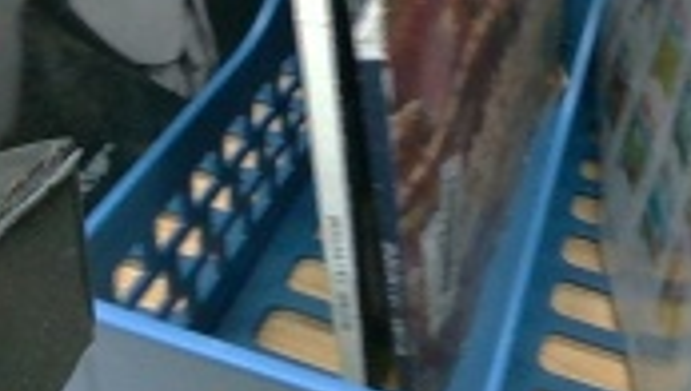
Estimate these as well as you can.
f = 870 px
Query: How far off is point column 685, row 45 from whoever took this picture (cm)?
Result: 22.9 centimeters.
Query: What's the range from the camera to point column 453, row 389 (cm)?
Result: 26.1 centimeters.
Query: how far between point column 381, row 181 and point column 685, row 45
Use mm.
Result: 100 millimeters.
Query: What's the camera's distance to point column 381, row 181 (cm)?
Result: 19.2 centimeters.
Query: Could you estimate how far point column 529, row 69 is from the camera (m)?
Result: 0.308 meters.
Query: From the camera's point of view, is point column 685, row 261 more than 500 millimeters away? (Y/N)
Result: N.
